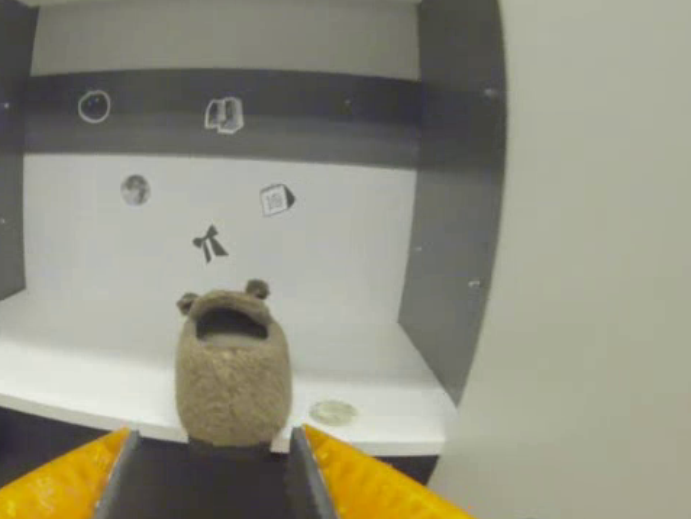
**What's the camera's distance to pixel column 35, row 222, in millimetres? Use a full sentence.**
Looking through the camera, pixel column 35, row 222 is about 497 mm away.

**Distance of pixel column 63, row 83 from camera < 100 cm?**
yes

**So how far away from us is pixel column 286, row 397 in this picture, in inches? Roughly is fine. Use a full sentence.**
Pixel column 286, row 397 appears at a camera distance of 10 in.

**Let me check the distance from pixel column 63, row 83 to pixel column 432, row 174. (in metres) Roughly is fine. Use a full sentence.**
Pixel column 432, row 174 lies at a distance from pixel column 63, row 83 of about 0.46 m.

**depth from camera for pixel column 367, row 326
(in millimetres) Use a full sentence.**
Pixel column 367, row 326 is at a depth of 557 mm.

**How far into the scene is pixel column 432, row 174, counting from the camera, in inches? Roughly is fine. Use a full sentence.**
In camera coordinates, pixel column 432, row 174 has a depth of 19 in.

